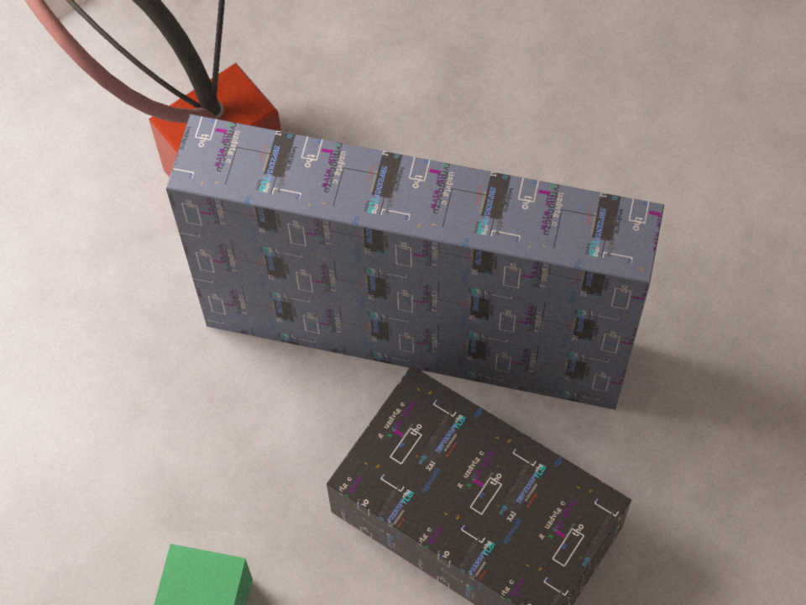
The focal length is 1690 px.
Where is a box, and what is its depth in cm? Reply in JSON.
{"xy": [474, 499], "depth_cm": 108.8}
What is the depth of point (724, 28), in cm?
131.0
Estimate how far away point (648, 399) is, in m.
1.181
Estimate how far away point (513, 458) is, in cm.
109.9
